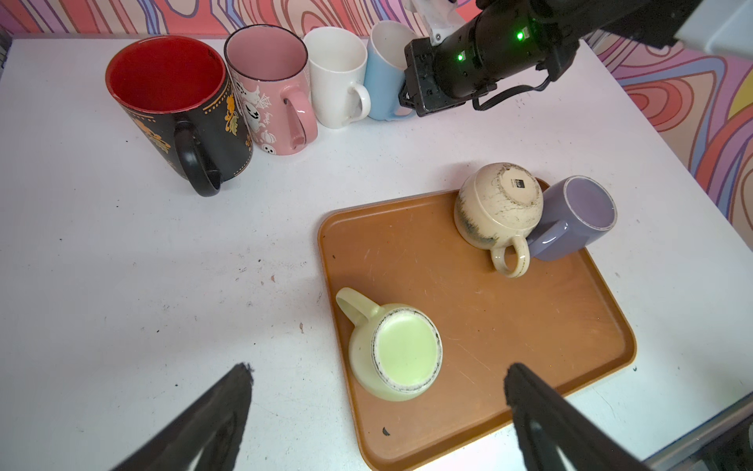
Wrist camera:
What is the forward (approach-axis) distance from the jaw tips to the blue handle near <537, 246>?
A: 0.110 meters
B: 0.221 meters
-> B
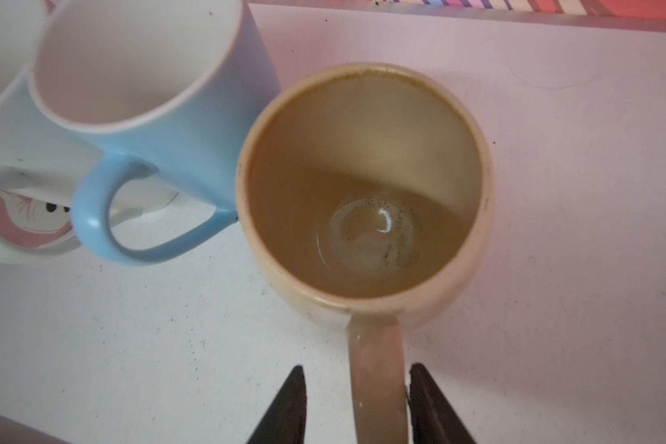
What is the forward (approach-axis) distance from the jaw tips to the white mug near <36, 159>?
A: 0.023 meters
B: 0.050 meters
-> B
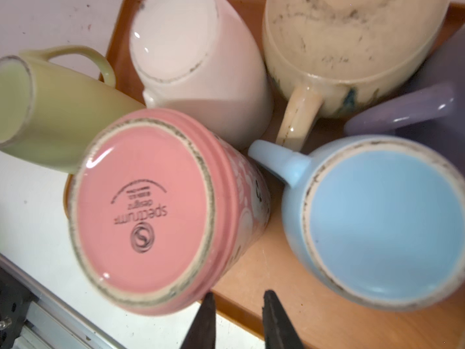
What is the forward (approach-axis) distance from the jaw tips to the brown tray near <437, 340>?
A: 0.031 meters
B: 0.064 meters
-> A
